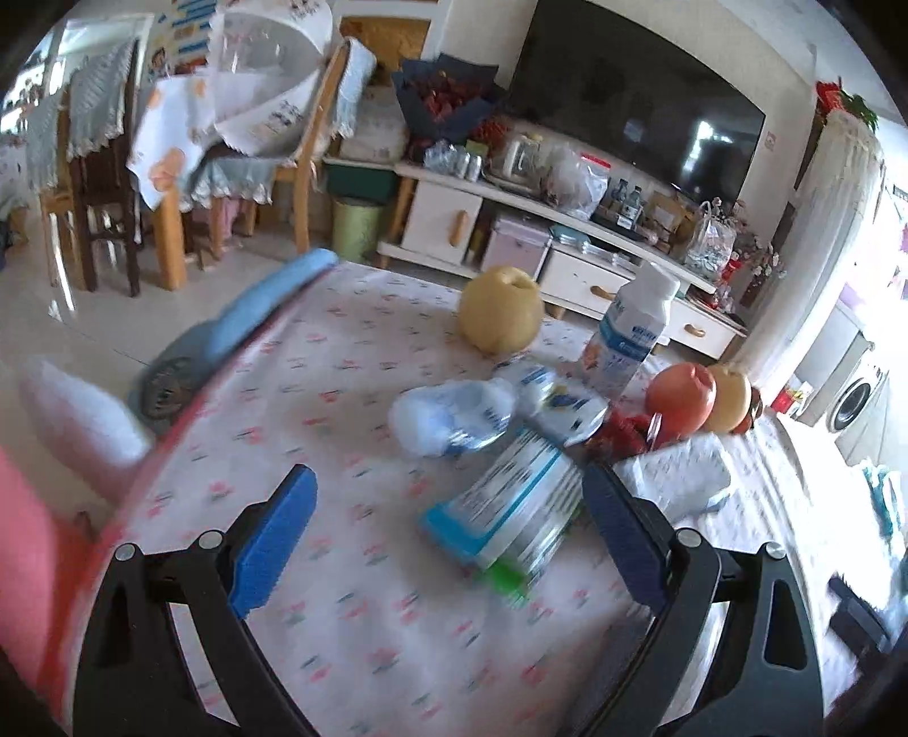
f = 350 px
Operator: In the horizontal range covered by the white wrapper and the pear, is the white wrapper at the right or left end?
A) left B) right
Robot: B)
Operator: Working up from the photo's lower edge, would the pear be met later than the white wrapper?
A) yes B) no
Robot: A)
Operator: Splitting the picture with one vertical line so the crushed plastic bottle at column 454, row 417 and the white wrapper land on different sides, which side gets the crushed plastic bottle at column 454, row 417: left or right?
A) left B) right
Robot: A)
